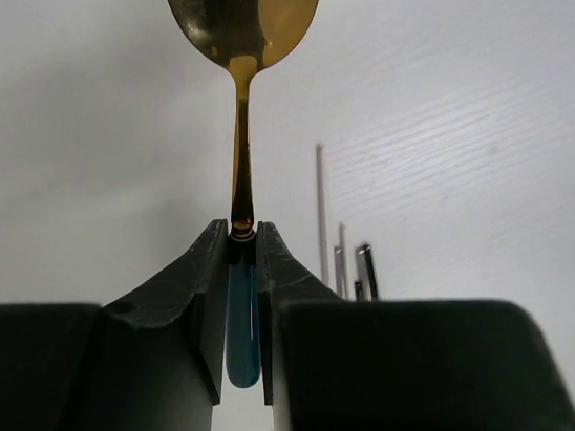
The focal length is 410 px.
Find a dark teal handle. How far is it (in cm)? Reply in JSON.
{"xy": [245, 365], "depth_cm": 12.5}
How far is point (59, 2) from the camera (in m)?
0.15
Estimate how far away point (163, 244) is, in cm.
19.7
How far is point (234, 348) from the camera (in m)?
0.12
